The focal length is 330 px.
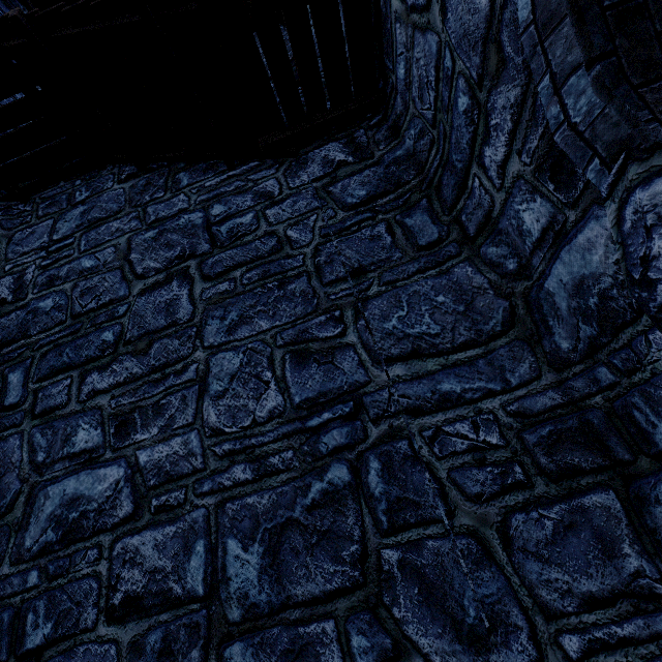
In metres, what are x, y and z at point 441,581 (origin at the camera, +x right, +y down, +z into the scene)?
(0.71, 1.61, 2.12)

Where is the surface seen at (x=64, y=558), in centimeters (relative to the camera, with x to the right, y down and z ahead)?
(-218, 186, 271)

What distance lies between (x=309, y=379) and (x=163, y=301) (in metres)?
1.97

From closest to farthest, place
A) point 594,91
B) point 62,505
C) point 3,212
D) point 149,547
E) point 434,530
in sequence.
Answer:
point 594,91, point 434,530, point 149,547, point 62,505, point 3,212

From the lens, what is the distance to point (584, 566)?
2006mm

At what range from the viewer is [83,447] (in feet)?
10.2

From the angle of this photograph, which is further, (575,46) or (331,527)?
(331,527)

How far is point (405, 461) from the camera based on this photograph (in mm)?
2459

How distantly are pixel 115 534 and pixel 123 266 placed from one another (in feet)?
9.47

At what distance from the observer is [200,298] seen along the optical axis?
11.7 feet

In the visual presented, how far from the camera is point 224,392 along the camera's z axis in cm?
302

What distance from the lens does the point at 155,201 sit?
175 inches

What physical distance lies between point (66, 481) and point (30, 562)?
24.5 inches

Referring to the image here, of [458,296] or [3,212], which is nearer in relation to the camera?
[458,296]

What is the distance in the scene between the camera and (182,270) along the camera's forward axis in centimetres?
379

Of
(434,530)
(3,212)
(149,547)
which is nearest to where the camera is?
(434,530)

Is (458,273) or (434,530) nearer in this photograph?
(434,530)

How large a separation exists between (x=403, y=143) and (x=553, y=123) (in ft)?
7.67

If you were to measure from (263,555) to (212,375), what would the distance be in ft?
5.05

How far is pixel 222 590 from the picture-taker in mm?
2369

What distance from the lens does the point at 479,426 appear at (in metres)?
2.45

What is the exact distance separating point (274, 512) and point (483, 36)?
137 inches

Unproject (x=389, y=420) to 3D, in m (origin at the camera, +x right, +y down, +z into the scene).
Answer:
(0.46, 0.70, 2.61)
